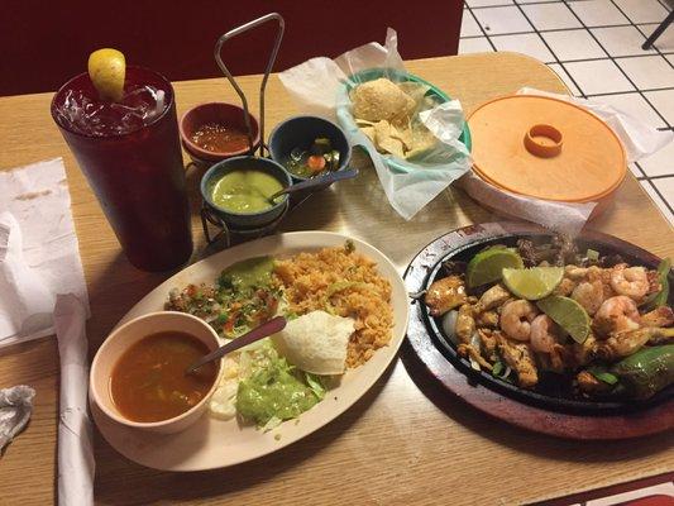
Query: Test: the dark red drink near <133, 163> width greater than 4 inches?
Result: no
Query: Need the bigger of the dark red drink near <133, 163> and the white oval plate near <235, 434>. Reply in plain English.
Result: The white oval plate is bigger.
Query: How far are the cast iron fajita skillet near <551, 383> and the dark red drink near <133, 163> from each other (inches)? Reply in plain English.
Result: Approximately 16.2 inches.
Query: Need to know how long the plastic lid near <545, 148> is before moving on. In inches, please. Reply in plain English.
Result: Best guess, 6.9 inches.
